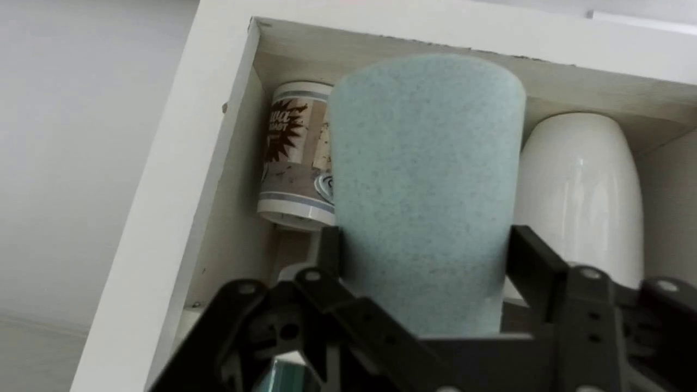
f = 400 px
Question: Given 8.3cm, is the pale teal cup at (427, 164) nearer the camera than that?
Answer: no

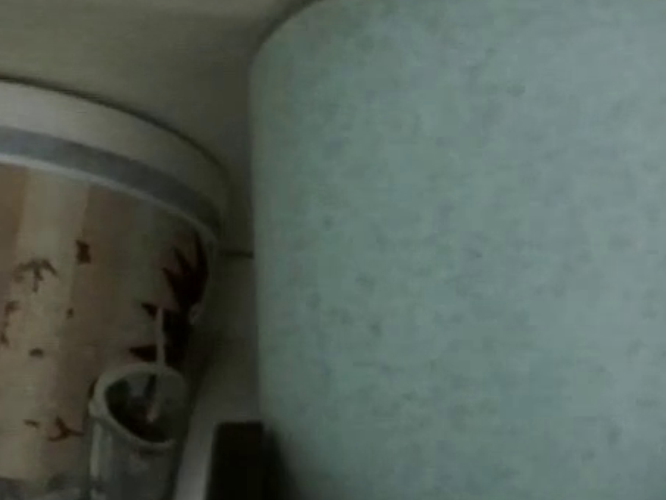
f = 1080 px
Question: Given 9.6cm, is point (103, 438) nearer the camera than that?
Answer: no

